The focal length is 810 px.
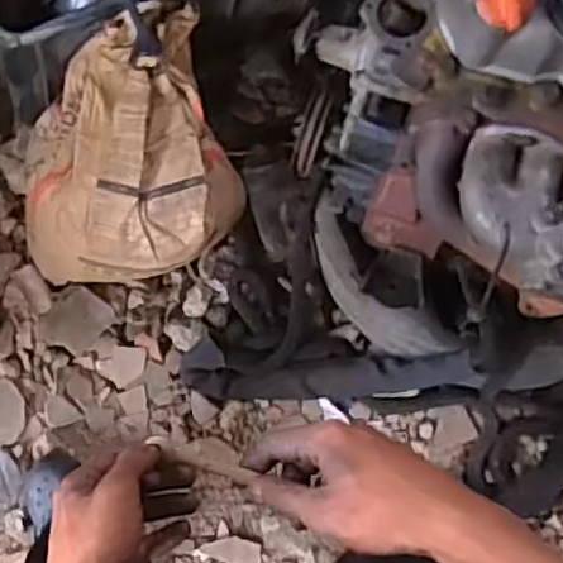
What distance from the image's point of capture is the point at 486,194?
3.052 feet

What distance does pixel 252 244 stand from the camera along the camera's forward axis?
55.25 inches

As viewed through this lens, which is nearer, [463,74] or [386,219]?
[463,74]

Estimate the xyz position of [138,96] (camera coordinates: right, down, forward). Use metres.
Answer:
(-0.213, -0.269, 1.198)

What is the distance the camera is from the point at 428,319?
1.225 m

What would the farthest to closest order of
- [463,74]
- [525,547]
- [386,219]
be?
[386,219], [463,74], [525,547]

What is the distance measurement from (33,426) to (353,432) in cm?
102.5

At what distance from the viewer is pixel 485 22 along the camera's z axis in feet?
2.760

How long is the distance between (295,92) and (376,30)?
0.527 metres

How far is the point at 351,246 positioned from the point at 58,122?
49.3 centimetres

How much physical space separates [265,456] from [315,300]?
35.74 inches

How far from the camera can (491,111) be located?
36.77 inches

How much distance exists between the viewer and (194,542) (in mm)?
1370

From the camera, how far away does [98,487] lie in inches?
17.98

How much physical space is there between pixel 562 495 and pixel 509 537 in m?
1.136

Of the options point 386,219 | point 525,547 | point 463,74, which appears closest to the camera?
point 525,547

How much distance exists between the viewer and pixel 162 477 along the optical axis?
1.653 feet

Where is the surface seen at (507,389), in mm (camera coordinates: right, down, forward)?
(356, 177, 1366)

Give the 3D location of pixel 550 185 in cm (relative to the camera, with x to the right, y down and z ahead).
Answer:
(28.2, -9.9, 94.0)

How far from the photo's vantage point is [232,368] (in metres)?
1.414

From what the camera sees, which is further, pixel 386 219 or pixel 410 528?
pixel 386 219

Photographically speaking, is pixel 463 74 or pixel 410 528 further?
pixel 463 74

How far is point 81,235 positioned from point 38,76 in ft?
0.767
